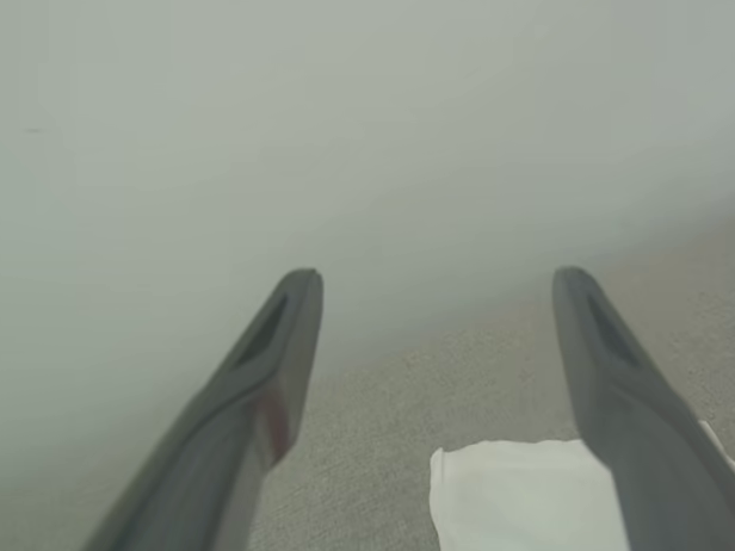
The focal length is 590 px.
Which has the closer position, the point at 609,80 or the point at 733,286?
the point at 733,286

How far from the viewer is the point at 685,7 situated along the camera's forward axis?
20.32 inches

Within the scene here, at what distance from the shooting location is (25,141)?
44.2 centimetres

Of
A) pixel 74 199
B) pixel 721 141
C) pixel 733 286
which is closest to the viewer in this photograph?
pixel 733 286

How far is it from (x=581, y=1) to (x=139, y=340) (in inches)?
19.31

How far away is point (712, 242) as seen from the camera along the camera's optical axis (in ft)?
1.36

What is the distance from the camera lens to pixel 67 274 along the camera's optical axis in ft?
1.63

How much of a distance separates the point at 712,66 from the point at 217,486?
0.66 metres

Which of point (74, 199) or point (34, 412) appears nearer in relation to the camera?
point (74, 199)

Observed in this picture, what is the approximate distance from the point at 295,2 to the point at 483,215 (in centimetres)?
25.6

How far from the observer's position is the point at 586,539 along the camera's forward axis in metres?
0.24

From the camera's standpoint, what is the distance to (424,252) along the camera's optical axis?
569mm

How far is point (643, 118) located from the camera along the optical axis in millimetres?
564

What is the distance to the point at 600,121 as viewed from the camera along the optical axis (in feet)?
1.81

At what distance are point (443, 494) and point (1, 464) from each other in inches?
18.09

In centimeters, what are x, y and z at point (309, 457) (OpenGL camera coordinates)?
(-3.1, -10.0, -33.8)

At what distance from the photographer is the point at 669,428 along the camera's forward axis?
0.230 feet

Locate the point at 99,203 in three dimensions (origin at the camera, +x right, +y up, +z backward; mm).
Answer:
(-201, 57, -475)

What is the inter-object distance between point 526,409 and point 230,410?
0.27 metres

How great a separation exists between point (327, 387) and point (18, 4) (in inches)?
12.56

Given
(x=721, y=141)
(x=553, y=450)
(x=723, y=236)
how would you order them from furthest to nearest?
(x=721, y=141) → (x=723, y=236) → (x=553, y=450)

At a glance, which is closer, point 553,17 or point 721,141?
point 553,17

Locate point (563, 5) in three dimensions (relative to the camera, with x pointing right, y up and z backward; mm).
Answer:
(172, 241, -486)
